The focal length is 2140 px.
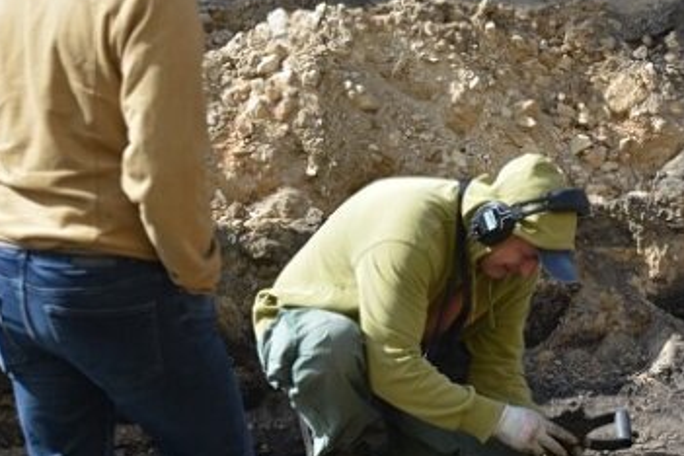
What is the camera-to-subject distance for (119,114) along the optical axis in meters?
4.07

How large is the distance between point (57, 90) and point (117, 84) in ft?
0.43

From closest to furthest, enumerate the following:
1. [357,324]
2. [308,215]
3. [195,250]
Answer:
[195,250] < [357,324] < [308,215]

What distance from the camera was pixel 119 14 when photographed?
398 centimetres

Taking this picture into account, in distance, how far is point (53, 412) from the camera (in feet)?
13.9

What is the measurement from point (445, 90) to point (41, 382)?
4323 mm

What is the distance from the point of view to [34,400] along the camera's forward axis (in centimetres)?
424

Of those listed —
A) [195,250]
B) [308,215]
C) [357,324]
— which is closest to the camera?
[195,250]

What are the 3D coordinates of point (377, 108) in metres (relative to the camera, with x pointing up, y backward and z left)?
(0.45, -8.13, -0.13)

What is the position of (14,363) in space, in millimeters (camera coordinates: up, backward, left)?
(-267, -4234, 646)

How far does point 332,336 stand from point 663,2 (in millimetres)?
3434

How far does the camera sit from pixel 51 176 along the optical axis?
4097mm

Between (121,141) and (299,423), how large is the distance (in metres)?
3.28

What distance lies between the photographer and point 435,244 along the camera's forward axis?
6.06 metres

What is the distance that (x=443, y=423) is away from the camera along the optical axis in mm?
6072

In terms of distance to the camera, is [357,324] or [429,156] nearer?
[357,324]

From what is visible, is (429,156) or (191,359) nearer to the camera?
(191,359)

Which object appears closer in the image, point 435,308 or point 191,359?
point 191,359

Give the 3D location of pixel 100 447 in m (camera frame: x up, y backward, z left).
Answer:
(-0.44, -4.31, 0.49)

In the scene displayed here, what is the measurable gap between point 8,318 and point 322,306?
216 centimetres

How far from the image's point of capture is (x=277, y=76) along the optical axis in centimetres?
810

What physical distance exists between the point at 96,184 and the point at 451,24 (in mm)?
4672

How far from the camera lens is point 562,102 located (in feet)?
28.1
